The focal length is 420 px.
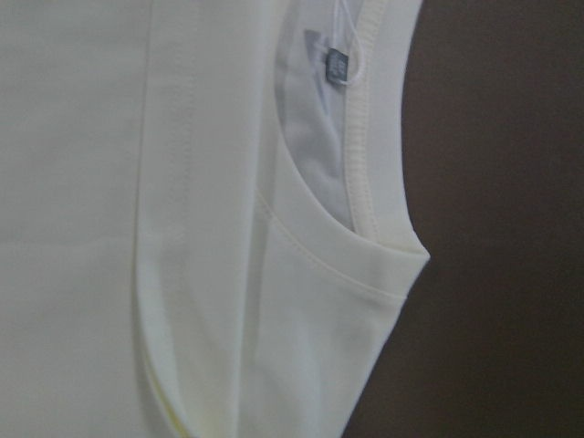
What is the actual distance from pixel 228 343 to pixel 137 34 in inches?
5.61

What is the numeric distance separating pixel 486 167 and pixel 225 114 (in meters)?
0.131

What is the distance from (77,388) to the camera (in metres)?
0.182

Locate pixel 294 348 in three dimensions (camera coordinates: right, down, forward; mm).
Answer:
(1, 61, 196)

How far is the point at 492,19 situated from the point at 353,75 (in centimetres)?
7.9

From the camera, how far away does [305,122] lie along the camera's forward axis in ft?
0.643

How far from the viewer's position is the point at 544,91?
0.216m

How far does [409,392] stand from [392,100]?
0.143 m

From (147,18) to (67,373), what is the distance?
0.518 ft

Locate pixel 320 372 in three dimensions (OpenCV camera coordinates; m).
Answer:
(0.013, 0.073, 0.198)

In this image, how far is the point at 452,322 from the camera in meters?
0.211

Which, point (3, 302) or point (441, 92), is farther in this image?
point (441, 92)

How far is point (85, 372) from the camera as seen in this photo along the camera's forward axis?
0.599ft

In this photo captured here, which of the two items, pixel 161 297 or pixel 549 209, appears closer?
pixel 161 297

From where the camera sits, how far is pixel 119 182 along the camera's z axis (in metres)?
0.184

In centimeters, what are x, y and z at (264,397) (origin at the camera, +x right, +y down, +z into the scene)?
(-1.3, 8.3, 19.4)

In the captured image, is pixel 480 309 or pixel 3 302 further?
pixel 480 309

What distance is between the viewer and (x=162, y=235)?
0.187 meters

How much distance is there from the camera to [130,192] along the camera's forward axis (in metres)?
0.185

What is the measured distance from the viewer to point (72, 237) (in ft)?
0.595

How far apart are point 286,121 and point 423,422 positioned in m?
0.162
